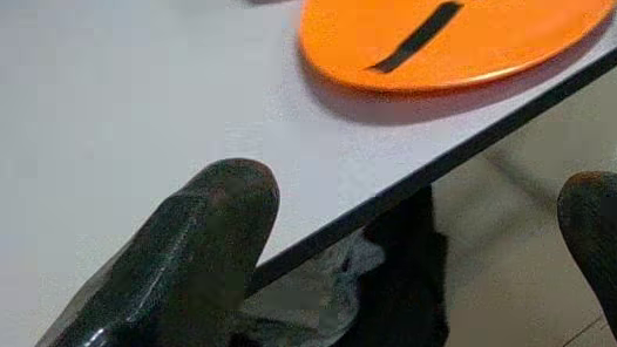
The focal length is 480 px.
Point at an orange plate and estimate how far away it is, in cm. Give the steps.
Position in the image: (420, 8)
Opposite edges: (304, 11), (616, 2)
Span in the image = sqrt((616 - 304)^2 + (11 - 2)^2) = 312 px
Actual span: about 20.3 cm
Depth = focal length * actual span / span in the image = 480 * 20.3 / 312 = 31.2 cm
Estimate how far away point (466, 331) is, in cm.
81.6
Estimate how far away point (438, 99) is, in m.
0.27
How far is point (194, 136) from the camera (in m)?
0.29
